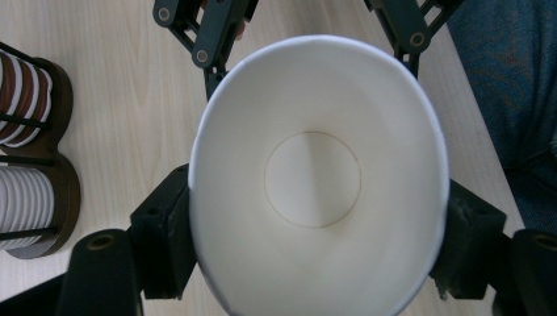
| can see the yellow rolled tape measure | no |
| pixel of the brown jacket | brown jacket not found |
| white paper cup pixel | (315, 178) |
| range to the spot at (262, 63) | 3.2 inches |
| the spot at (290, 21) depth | 9.0 inches |
